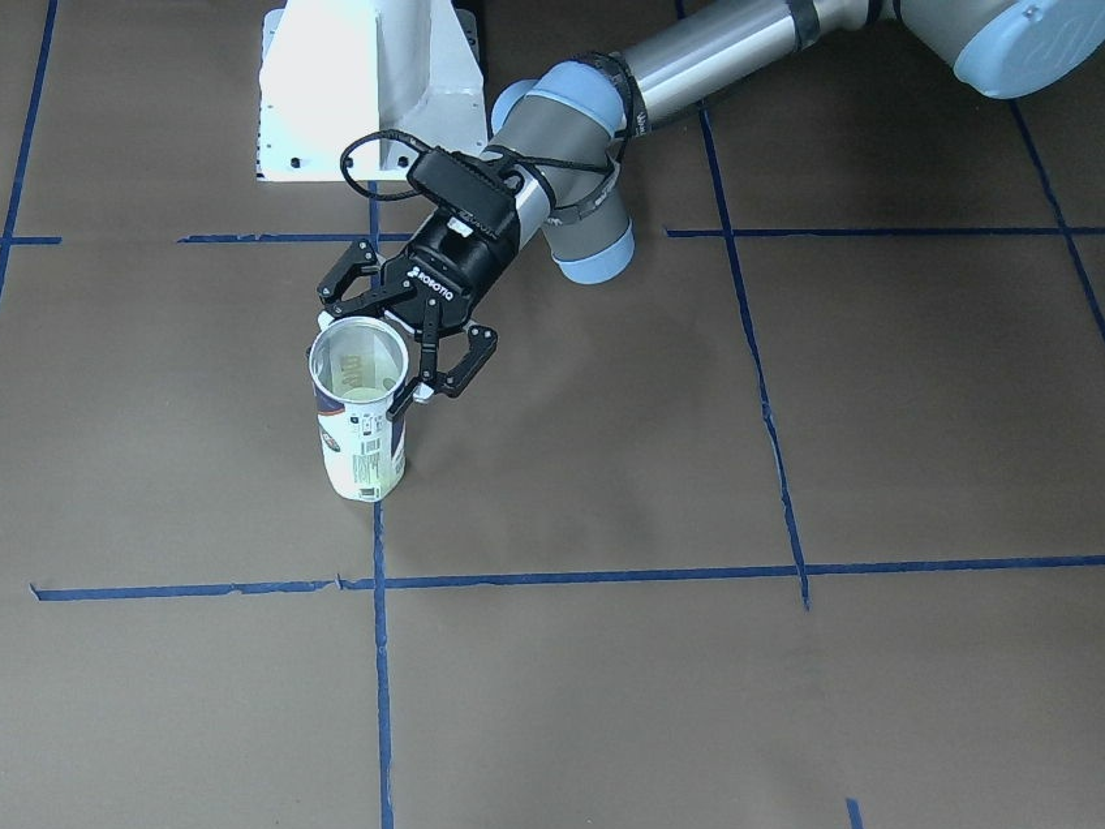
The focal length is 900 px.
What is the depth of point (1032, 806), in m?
0.778
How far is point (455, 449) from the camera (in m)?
0.891
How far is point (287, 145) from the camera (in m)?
1.021
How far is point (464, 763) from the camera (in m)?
0.773
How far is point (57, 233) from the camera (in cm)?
97.6
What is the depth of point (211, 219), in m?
0.995
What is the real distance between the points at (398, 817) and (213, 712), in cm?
18.3
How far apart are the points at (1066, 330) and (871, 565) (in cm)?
38.6
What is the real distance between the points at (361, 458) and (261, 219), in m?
0.377
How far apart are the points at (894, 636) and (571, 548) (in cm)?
31.0
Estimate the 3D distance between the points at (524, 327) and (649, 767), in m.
0.459
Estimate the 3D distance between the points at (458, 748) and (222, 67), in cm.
83.8
